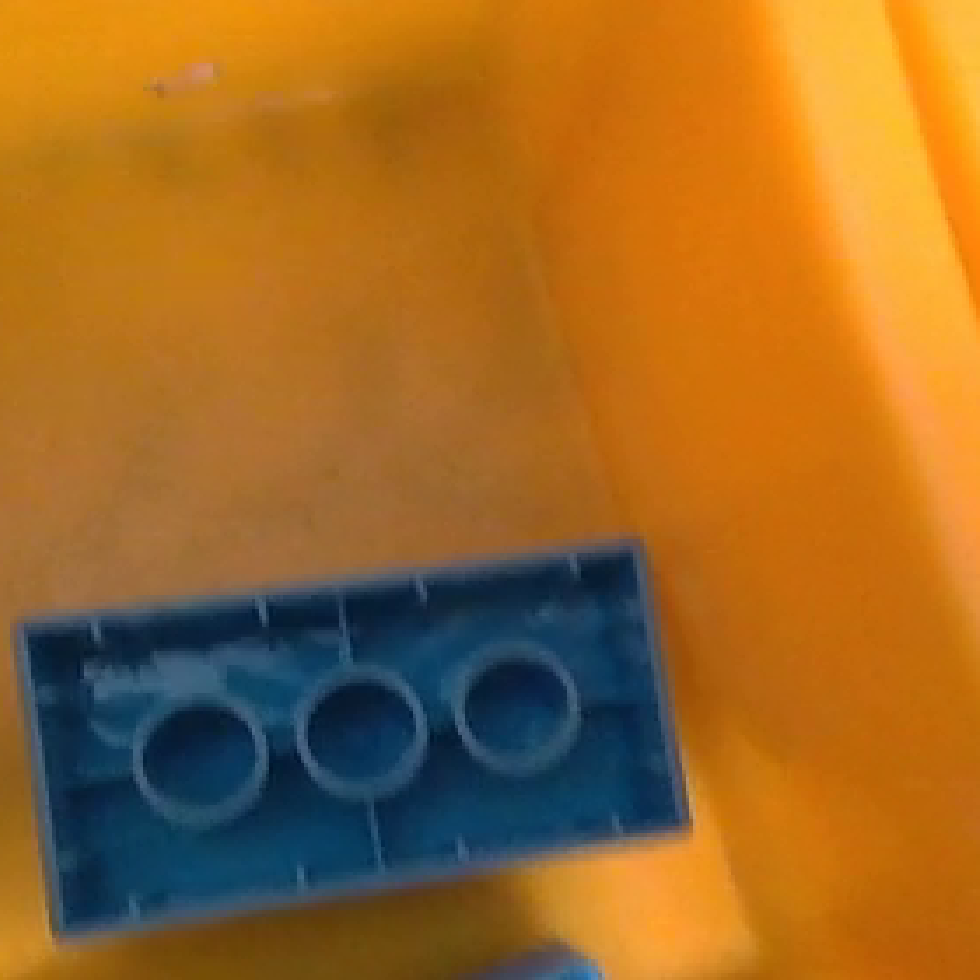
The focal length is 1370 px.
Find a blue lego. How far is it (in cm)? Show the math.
Position in the image: (418, 722)
Opposite edges: (37, 780), (665, 697)
Size in pixels = √((665 − 37)² + (780 − 697)²) = 633 px
Actual size ≈ 6.2 cm
Depth = focal length × actual size / size in pixels = 1370 × 6.2 / 633 = 13.4 cm
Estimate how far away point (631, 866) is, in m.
0.163
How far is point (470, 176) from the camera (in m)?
0.166
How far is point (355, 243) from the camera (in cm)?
16.3
